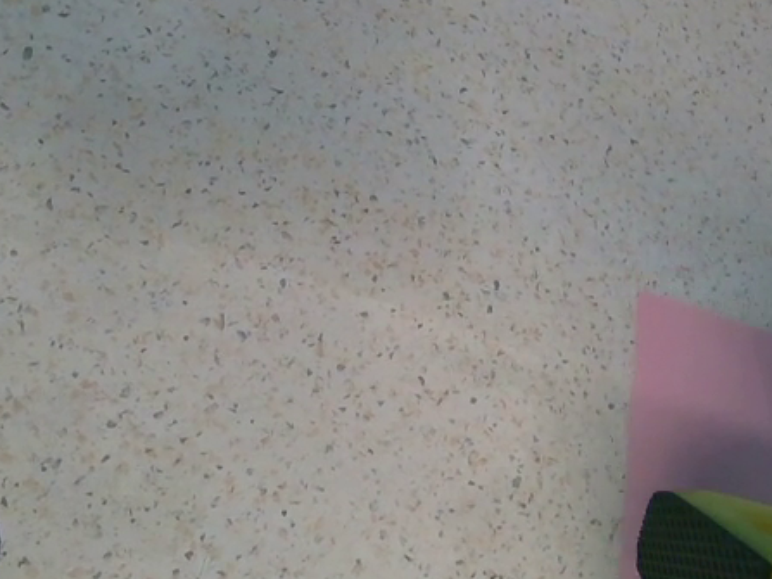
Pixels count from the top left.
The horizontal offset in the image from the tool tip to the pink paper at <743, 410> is twenty-one centimetres right.
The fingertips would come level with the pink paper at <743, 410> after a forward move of twenty centimetres.
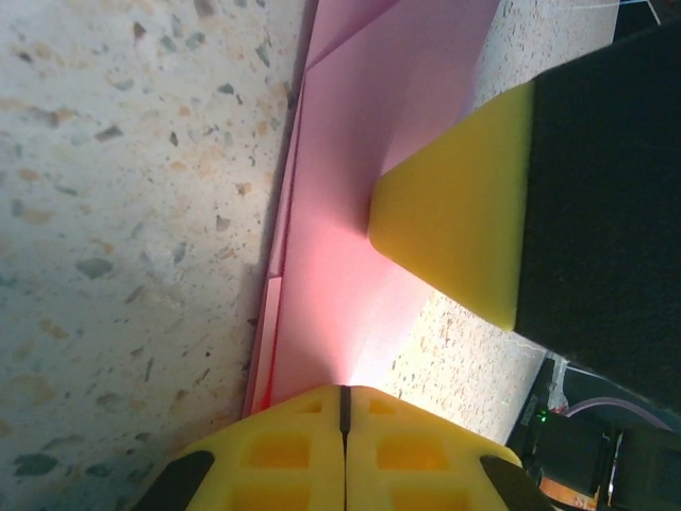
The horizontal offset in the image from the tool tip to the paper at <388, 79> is one centimetre right.
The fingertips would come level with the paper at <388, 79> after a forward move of four centimetres.
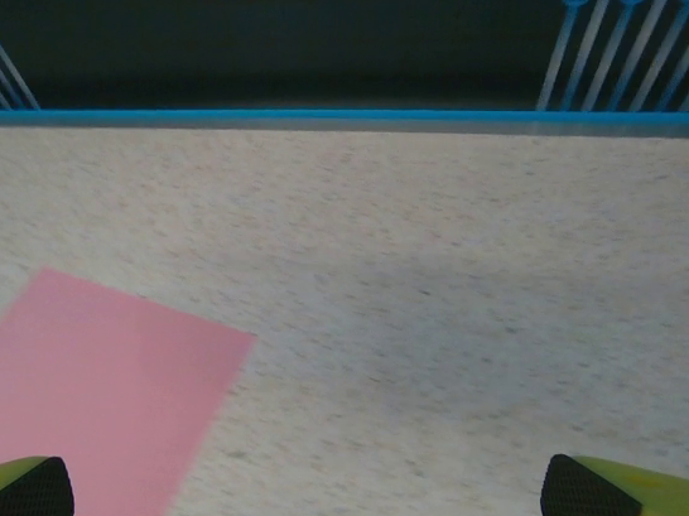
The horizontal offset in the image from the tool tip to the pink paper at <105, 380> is thirteen centimetres left.
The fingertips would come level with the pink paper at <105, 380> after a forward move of twenty centimetres.
